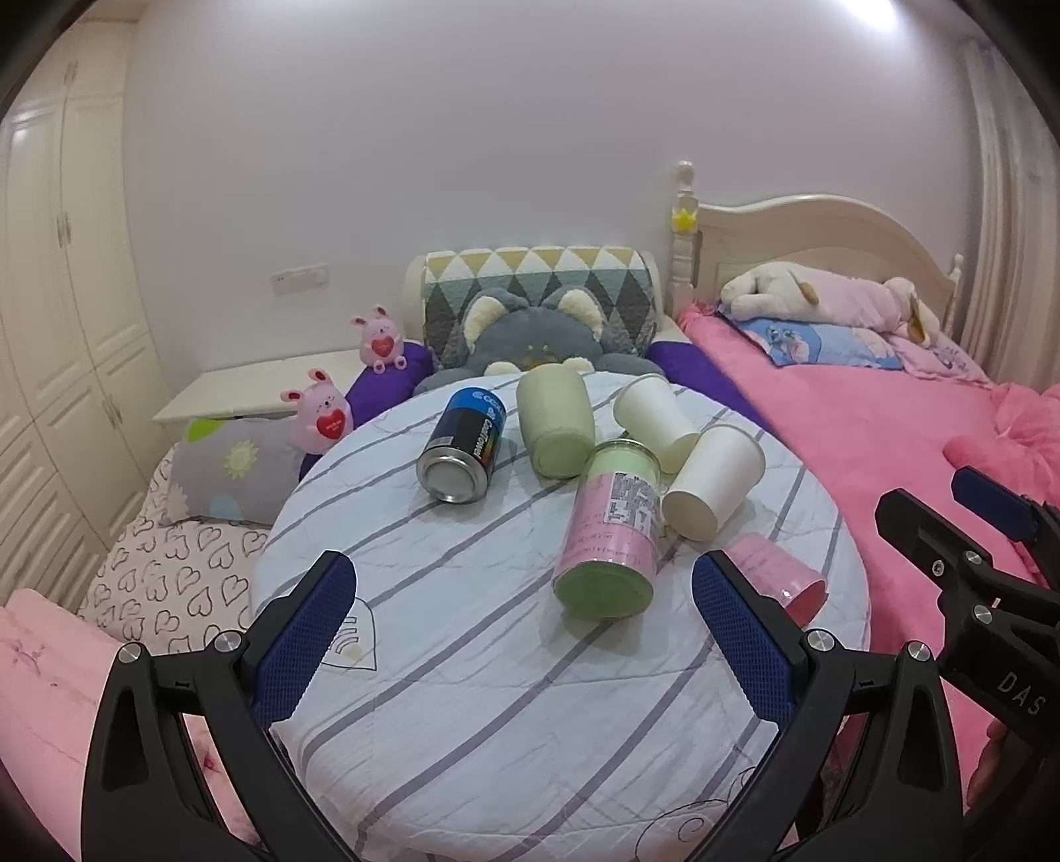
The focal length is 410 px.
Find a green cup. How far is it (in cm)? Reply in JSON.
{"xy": [557, 423], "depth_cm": 36.6}
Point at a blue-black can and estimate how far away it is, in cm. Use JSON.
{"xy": [454, 468], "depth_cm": 33.7}
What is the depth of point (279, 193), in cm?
101.7
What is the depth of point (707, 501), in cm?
27.9
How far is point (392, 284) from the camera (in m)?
1.235
